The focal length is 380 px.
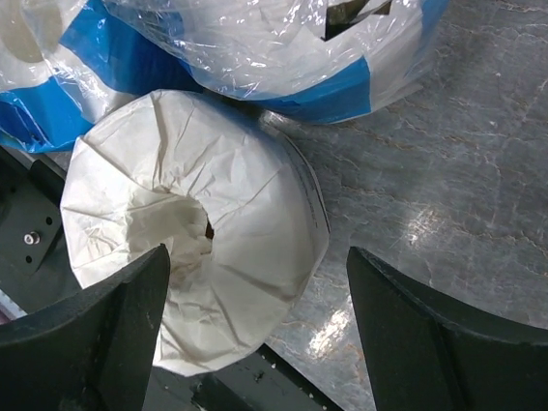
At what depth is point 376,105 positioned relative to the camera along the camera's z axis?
0.621 ft

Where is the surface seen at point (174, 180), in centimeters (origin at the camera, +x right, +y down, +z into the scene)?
(-3.7, -0.9, 13.8)

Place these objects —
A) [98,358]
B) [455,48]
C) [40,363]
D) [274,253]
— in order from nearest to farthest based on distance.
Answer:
[40,363] < [98,358] < [274,253] < [455,48]

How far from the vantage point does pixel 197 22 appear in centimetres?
10.9

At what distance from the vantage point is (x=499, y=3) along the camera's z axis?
7.88 inches

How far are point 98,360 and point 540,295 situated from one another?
23.4cm

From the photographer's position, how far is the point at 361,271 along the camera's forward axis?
0.429ft

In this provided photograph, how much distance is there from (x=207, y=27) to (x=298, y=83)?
0.102 feet

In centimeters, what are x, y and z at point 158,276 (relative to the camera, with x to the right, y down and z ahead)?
(-4.1, 2.5, 13.3)

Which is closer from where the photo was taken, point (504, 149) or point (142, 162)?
point (142, 162)

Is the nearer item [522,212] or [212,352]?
[212,352]

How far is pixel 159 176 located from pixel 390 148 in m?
0.142

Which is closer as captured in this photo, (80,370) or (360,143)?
(80,370)

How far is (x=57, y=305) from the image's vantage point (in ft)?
0.300

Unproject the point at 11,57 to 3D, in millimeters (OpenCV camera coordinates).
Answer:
(-112, -63, 155)

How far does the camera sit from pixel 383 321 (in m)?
0.109

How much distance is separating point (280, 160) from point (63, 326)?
0.286 ft

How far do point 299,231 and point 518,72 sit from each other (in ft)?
0.527

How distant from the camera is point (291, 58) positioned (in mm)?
106

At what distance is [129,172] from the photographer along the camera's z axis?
140mm

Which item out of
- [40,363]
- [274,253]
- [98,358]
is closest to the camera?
[40,363]

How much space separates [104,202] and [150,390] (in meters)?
0.207

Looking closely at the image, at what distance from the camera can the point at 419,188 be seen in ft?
0.735
